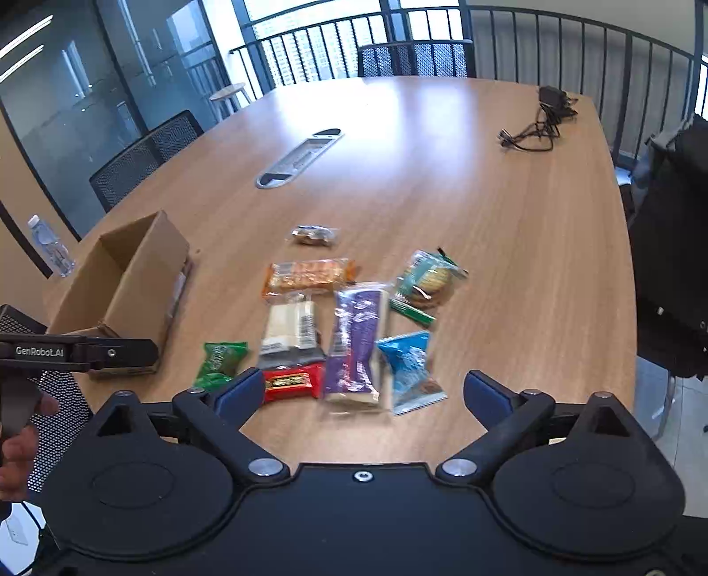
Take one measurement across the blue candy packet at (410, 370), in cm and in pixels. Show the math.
True span ≈ 6.5 cm
Edge pixels: (400, 335), (421, 407)
Span in the image = √((421 - 400)² + (407 - 335)²) = 75 px
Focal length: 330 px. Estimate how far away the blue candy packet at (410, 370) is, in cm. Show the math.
Distance from the camera = focal length × true span / span in the image = 330 × 6.5 / 75 = 28.6 cm
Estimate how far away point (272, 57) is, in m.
1.933
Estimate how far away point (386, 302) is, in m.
0.320
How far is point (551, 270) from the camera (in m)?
0.329
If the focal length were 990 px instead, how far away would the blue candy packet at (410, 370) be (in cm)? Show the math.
Distance from the camera = focal length × true span / span in the image = 990 × 6.5 / 75 = 85.8 cm
